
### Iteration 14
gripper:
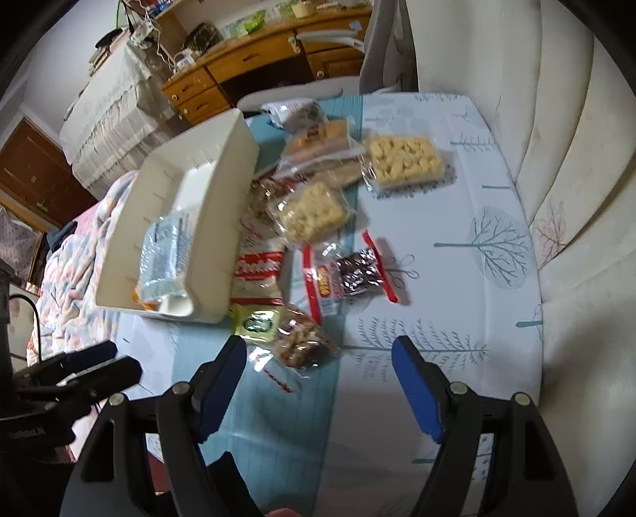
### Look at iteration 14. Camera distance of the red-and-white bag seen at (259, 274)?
Around 0.271m.

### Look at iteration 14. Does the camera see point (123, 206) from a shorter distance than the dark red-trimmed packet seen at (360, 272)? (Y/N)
N.


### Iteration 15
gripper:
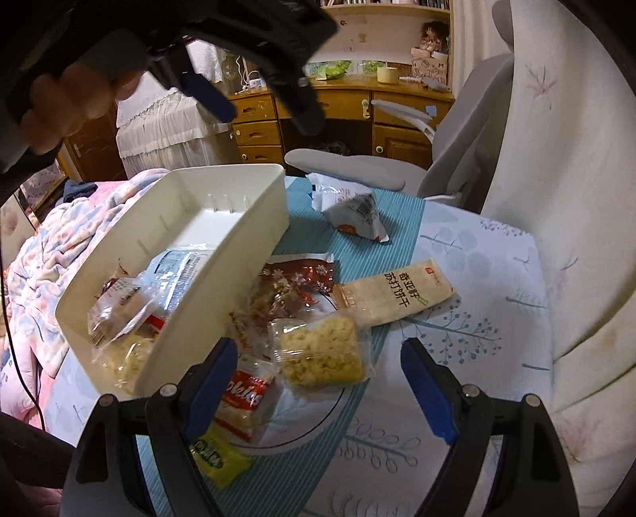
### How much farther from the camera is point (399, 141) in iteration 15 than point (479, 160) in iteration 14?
0.666m.

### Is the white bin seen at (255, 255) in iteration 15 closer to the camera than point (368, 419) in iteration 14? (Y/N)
N.

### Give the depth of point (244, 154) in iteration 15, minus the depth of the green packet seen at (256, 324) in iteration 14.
1.073m.

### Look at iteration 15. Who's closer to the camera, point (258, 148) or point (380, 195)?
Point (380, 195).

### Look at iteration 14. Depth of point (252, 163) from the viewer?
Around 0.338m.

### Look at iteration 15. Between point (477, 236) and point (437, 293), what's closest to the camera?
Point (437, 293).

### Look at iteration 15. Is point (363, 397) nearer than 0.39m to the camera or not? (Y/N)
Y.

